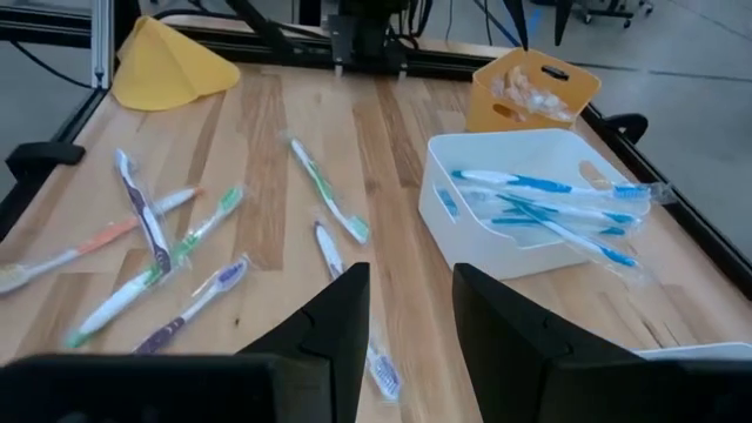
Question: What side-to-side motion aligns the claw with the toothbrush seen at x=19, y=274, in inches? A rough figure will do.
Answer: left: 11 in

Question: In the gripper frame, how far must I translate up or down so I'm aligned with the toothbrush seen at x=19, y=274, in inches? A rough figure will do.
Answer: down: 4 in

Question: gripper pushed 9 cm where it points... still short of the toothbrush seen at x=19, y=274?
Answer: yep

